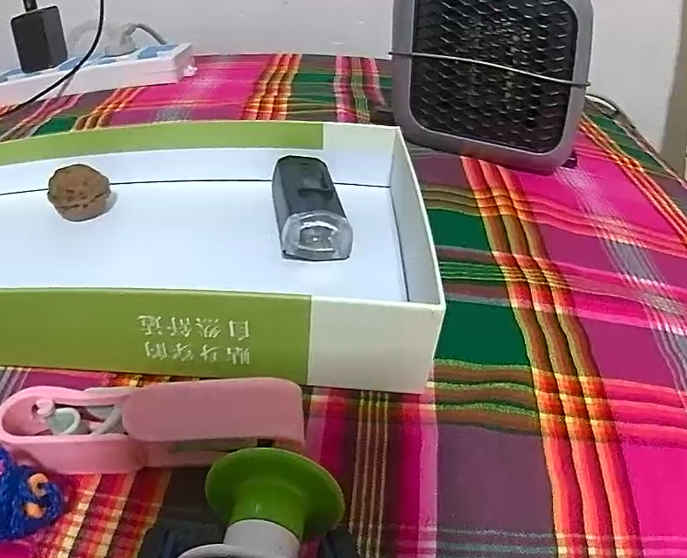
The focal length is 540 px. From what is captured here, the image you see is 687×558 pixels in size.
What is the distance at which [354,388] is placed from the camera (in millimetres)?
166

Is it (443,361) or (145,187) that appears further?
(145,187)

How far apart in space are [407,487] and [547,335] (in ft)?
0.305

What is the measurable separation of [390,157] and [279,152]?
5.5 centimetres

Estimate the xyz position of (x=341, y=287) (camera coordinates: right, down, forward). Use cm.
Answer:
(-0.1, 0.3, 21.0)

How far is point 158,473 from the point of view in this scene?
13.7 cm

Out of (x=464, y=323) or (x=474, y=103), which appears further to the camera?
(x=474, y=103)

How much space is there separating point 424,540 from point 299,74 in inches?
17.71

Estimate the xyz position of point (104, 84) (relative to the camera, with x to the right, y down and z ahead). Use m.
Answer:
(-0.210, -0.195, 0.452)

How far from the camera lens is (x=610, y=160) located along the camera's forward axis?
386 mm

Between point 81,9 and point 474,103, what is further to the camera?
point 81,9

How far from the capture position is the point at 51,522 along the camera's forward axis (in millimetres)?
116

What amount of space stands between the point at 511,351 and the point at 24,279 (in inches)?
7.98

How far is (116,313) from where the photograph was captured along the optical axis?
5.83 inches

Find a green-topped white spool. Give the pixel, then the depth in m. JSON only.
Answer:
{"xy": [259, 533], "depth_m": 0.098}

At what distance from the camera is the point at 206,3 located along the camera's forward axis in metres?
0.566

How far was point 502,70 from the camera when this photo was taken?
29.0cm

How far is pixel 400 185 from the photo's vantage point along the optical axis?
242mm
